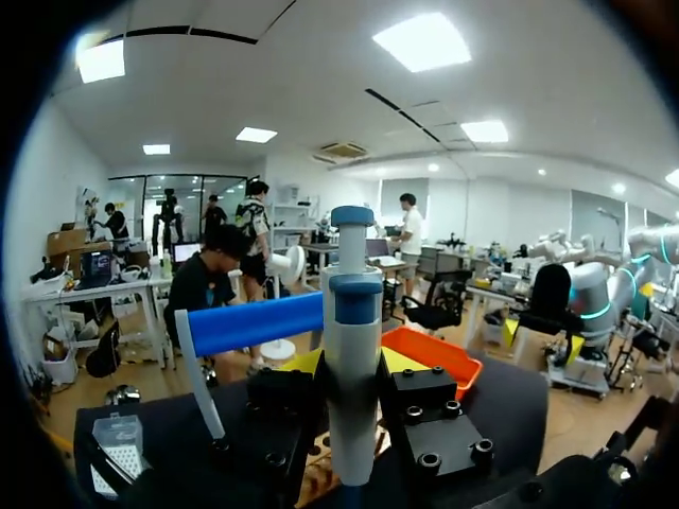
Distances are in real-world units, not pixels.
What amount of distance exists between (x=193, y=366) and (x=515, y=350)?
2.799 metres

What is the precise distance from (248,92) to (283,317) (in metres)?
2.657

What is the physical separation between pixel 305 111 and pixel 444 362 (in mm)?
3052

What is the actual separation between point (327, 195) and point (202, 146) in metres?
3.254

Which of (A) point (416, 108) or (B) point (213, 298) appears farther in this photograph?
(A) point (416, 108)

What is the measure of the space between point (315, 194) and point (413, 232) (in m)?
3.102

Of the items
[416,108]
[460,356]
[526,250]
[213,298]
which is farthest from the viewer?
[416,108]

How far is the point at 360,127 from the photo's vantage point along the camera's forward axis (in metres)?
2.923

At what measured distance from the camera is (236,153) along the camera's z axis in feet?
12.741

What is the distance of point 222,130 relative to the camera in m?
2.692

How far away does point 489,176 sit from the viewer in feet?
13.384

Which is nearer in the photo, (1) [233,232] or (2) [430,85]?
(1) [233,232]

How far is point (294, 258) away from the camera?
1750 mm

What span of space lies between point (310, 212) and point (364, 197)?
6.332ft

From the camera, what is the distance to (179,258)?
153.0 cm

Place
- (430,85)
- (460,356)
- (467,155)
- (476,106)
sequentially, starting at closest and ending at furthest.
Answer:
1. (460,356)
2. (430,85)
3. (476,106)
4. (467,155)

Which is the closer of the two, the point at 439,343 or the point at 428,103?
the point at 439,343

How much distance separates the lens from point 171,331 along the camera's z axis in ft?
3.327

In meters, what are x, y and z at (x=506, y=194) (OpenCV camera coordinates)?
(3.444, -1.566, 3.924)

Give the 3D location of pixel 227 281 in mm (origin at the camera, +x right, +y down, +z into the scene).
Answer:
(-824, 108, 1354)

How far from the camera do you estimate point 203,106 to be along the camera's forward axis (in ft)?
5.967

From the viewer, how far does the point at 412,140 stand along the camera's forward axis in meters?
3.213

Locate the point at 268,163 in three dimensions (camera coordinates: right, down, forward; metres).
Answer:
(-1.762, -2.206, 4.308)
